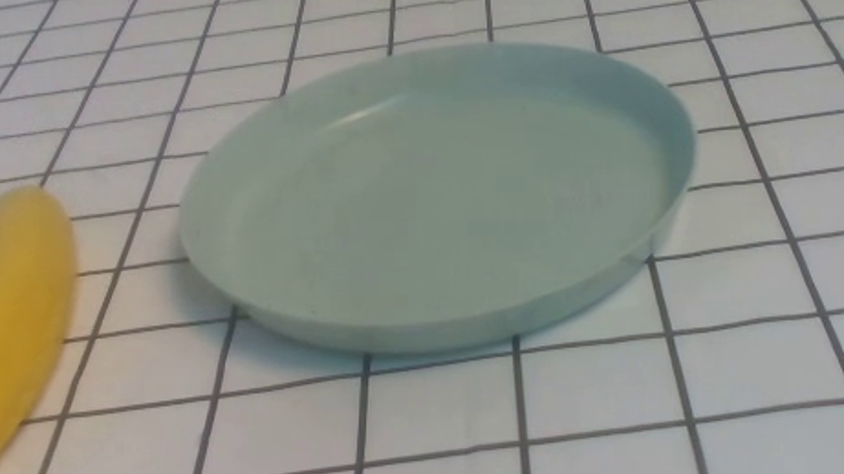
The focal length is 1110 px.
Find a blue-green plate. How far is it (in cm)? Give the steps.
Location: (442, 198)
Opposite edges: (182, 239), (692, 161)
Apparent size = √((692 - 182)² + (239 - 161)²) = 516 px
True size ≈ 18.3 cm
Distance = focal length · true size / apparent size = 1110 · 18.3 / 516 = 39.4 cm
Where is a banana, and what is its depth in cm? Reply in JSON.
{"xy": [19, 238], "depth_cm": 37.7}
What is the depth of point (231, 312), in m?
0.389
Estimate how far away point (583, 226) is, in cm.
39.3
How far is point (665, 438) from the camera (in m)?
0.319
